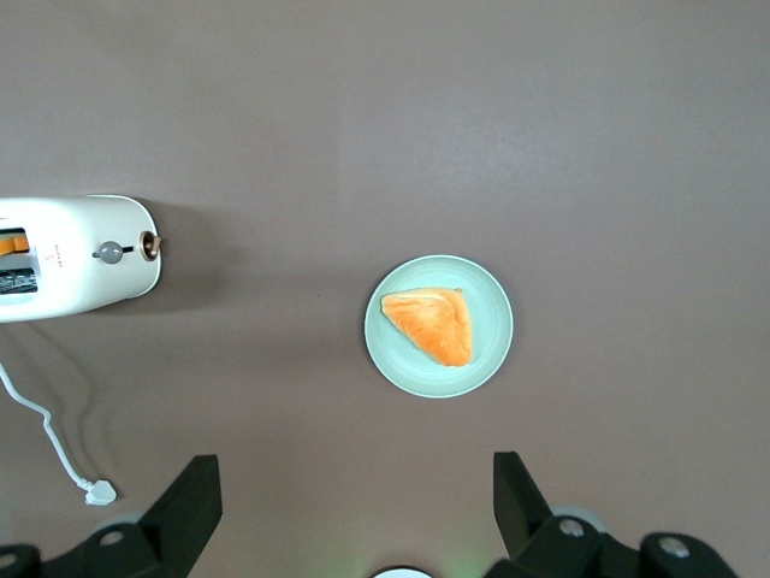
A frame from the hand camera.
Putting the pastry and the plug in a lunchbox without changing their sideways order in the image, on which side does the plug end up: left or right? -> left
Split the photo with one vertical cut so the small grey toaster button seen at (110, 252) and the pastry land in different parts: is the small grey toaster button seen at (110, 252) in the left or right part? -> left
